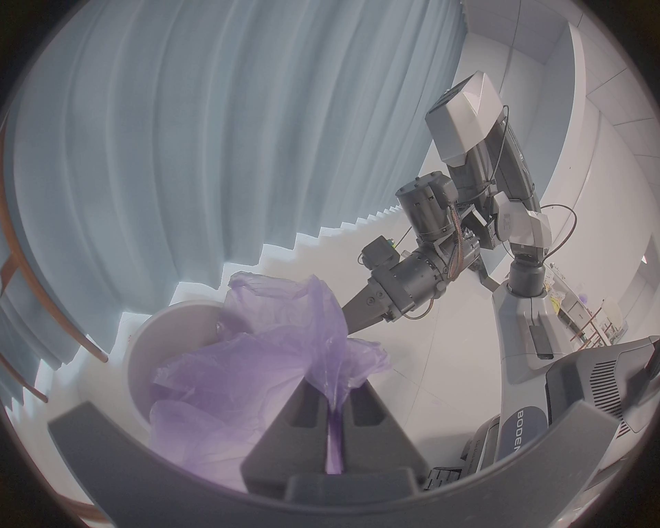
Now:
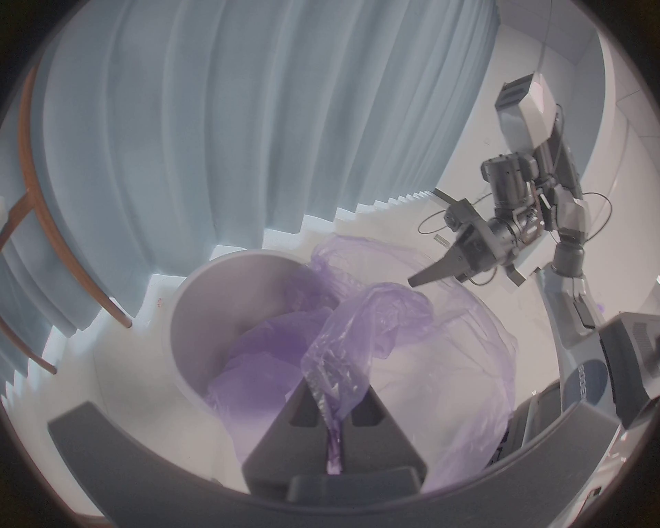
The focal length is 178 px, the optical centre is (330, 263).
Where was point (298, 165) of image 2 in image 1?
[247, 202]
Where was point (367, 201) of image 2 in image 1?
[332, 224]
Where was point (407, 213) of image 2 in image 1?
[375, 230]
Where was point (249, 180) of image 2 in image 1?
[197, 224]
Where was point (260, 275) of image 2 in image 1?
[202, 321]
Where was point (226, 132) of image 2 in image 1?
[173, 181]
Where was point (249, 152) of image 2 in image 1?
[194, 198]
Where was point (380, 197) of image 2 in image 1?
[346, 218]
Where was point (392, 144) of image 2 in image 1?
[352, 166]
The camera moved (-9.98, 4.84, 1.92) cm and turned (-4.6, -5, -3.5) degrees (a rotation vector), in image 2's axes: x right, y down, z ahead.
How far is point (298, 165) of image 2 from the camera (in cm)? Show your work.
Same point in image 1: (247, 202)
Lens distortion: too large to triangulate
Depth ≈ 47.7 cm
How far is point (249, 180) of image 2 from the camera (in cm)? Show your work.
Same point in image 1: (197, 224)
Lens distortion: too large to triangulate
Depth ≈ 38.3 cm
